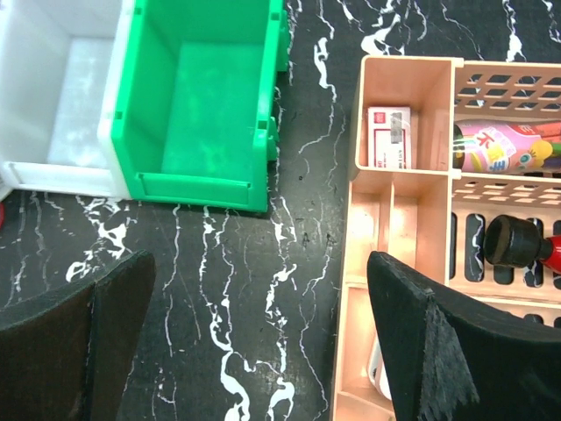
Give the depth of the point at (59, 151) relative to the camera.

Its depth is about 14.8 in.

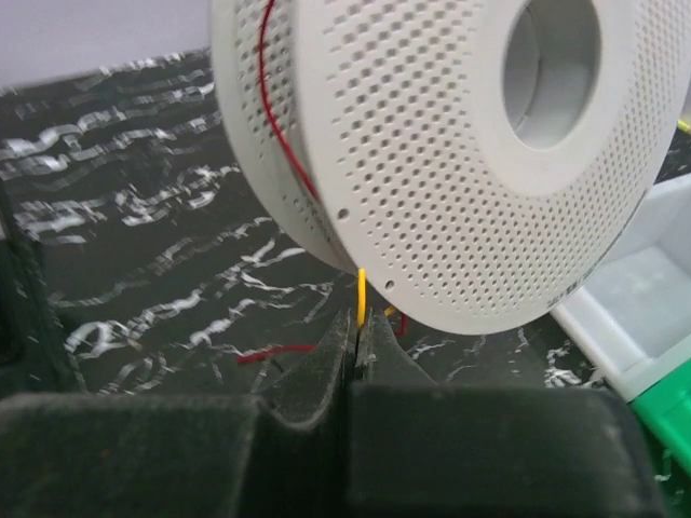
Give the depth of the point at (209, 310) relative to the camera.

Its depth is about 13.8 in.

